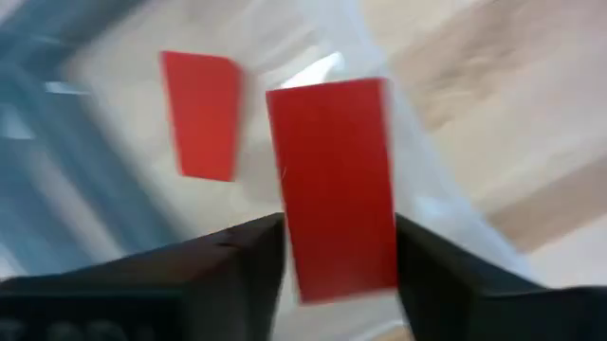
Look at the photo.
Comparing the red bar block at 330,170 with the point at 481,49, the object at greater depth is the point at 481,49.
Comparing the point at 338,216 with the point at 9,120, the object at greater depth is the point at 9,120.
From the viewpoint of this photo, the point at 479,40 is 155 millimetres away.
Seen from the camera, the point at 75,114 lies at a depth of 168 millimetres.
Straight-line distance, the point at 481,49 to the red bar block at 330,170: 127 millimetres.
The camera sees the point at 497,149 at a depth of 164 millimetres.
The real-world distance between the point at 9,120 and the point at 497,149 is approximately 263 millimetres.
